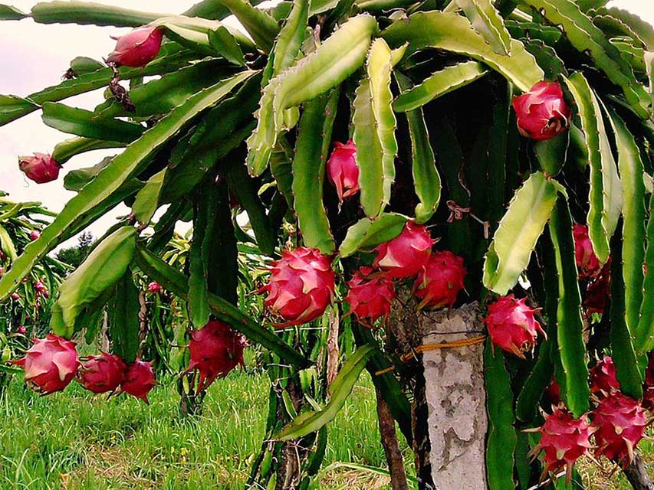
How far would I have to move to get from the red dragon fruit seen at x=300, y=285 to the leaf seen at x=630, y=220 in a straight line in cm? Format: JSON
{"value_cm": 47}
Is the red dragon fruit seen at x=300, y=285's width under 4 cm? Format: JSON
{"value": false}
